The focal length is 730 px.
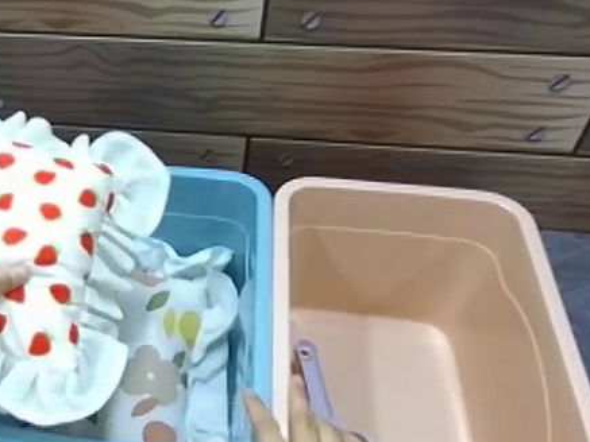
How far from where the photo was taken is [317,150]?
2.996 ft

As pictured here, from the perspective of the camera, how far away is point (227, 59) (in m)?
0.82

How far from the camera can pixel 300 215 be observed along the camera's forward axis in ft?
2.49

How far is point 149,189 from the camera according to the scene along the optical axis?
23.63 inches

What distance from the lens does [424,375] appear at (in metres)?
0.81

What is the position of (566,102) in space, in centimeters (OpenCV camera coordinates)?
(27.0, -12.4, 88.3)

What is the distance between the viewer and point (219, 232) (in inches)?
30.94

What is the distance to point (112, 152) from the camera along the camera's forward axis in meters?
0.61

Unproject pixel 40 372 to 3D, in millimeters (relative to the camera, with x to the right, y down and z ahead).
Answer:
(-171, 106, 480)

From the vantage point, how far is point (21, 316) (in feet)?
1.59

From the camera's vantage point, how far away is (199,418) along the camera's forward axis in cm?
69.1

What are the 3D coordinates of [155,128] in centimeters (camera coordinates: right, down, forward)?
(-16.5, -11.3, 87.7)
